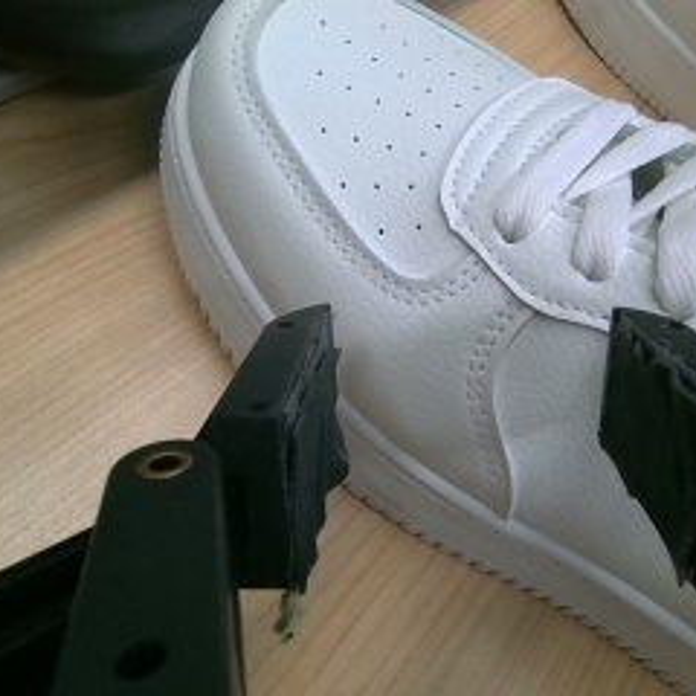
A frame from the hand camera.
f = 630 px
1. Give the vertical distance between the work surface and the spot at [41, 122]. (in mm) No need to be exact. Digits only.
0
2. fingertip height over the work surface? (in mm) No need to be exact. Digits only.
60
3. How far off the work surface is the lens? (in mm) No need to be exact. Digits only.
153
